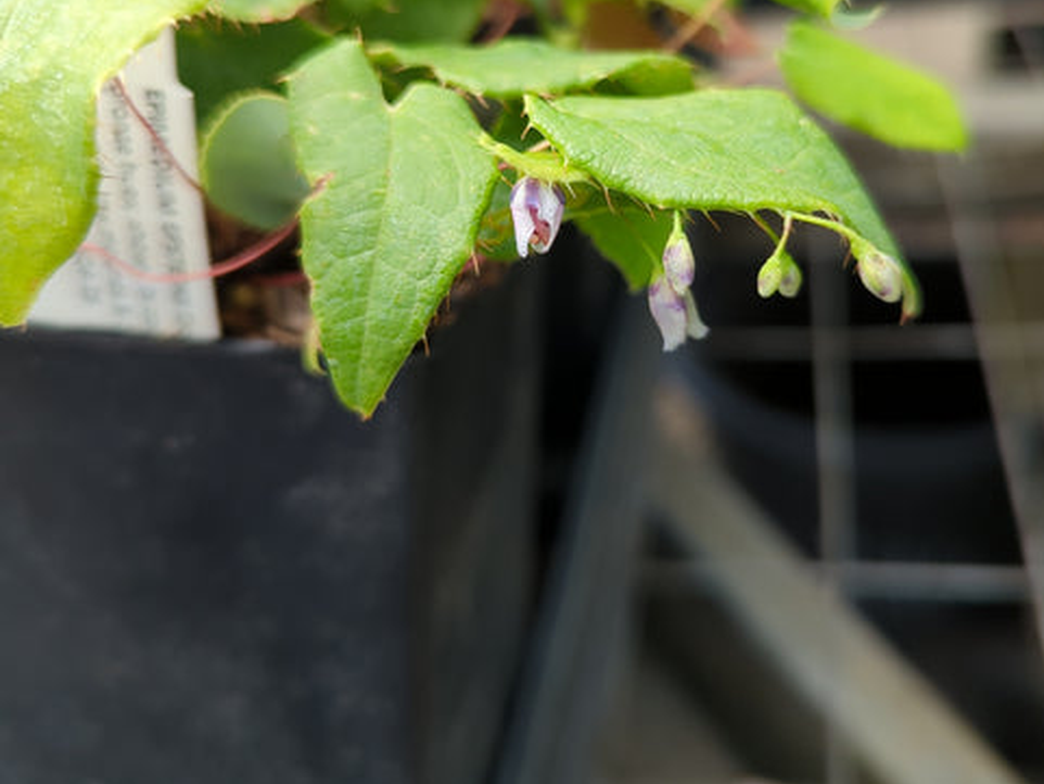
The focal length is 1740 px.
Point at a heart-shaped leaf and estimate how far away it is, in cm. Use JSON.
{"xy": [380, 211], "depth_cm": 21.5}
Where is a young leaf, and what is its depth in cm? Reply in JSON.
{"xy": [717, 155], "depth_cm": 21.5}
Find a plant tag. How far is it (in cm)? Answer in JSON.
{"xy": [142, 216], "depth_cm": 25.3}
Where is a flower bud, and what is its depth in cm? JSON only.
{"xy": [667, 313], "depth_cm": 22.2}
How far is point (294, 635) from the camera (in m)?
0.28
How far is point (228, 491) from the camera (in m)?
0.27
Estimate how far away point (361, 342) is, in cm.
21.2
